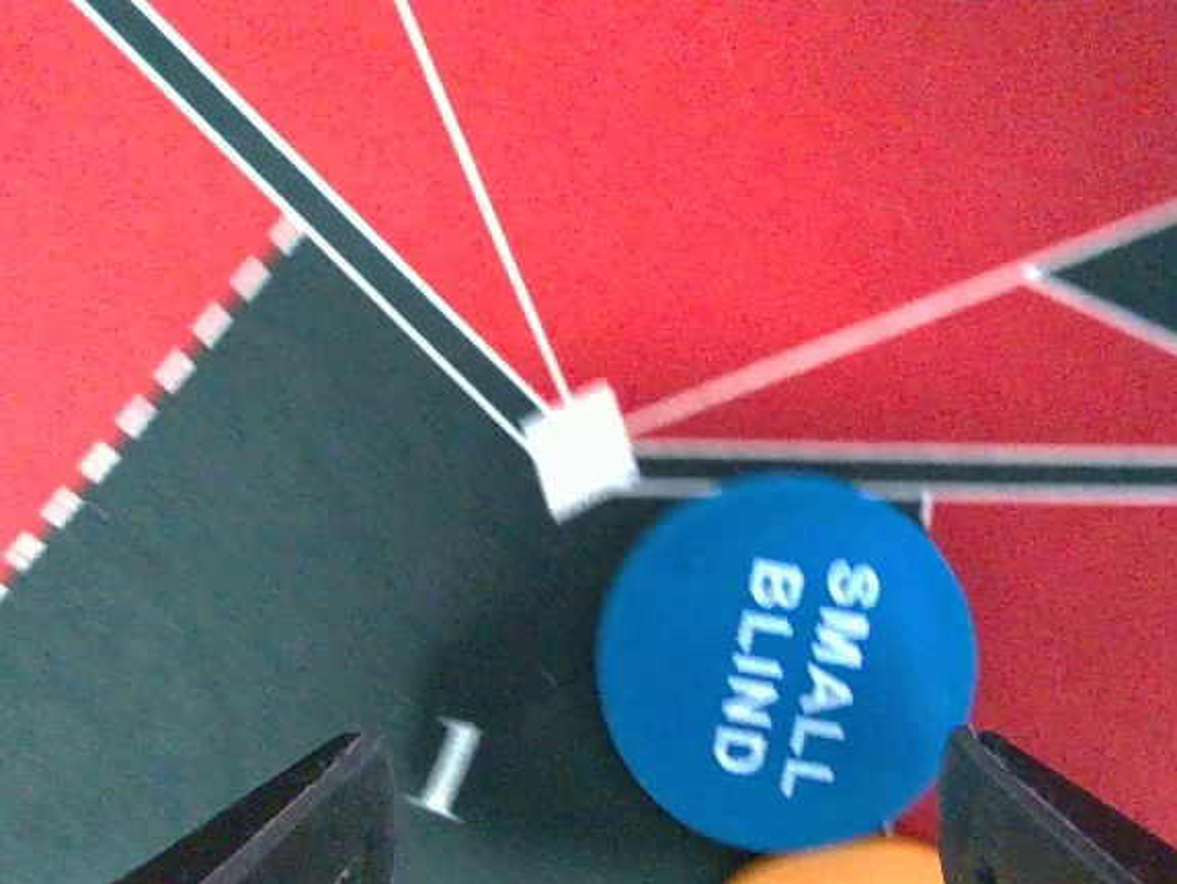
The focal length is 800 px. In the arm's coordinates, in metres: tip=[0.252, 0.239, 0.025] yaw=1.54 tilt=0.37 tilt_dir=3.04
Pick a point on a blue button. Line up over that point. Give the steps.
Blue button: at (786, 636)
Spot straight below the gripper: (663, 760)
Offset right in the image ≈ 0.015 m
Offset up in the image ≈ 0.016 m
Image right, in the arm's axes = (cos(yaw), sin(yaw)) = (cos(1.54), sin(1.54)) = (0.031, 1.000)
Image up, in the arm's axes = (-sin(yaw), cos(yaw)) = (-1.000, 0.031)
Move = offset right × image right + offset up × image up = 0.015 × (0.031, 1.000) + 0.016 × (-1.000, 0.031) = (-0.016, 0.015) m
Target = tip + move = (0.252, 0.239) + (-0.016, 0.015) = (0.236, 0.254) m
Distance to move = √((-0.016)² + 0.015²) = 0.022 m
Lined up already (within 0.02 m)? 0.022 ≥ 0.02, so no
